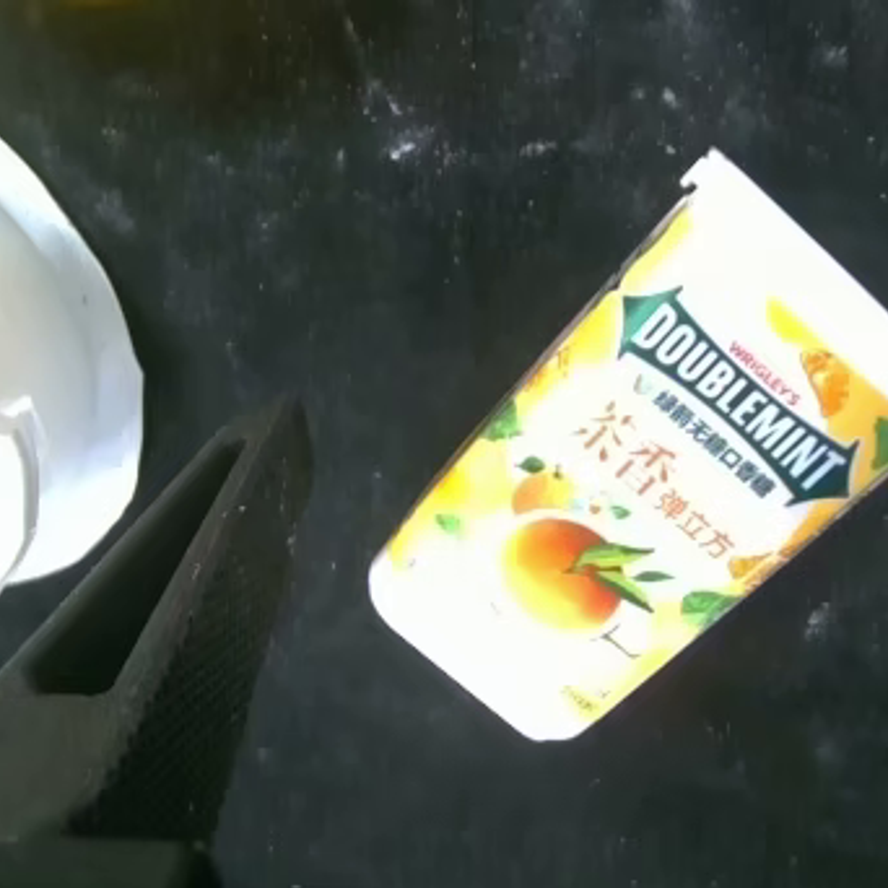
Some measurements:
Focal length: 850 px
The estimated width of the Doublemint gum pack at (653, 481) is 4.1 cm.
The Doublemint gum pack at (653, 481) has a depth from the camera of 10.9 cm.
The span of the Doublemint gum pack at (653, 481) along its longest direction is 7.9 cm.
